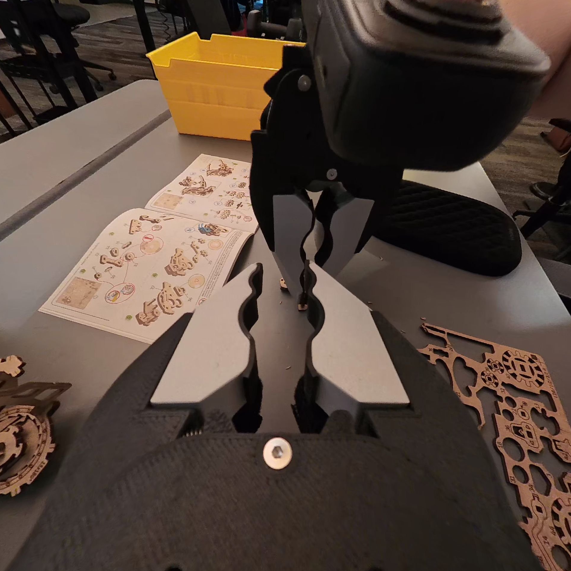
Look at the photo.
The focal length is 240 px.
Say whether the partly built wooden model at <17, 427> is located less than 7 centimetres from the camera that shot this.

No

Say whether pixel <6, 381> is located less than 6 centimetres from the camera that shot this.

No

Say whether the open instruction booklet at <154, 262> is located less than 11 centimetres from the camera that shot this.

No

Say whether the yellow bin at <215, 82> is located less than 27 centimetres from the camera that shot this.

No

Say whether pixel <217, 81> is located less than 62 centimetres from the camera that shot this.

Yes

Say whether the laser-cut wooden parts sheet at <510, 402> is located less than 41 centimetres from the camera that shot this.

Yes

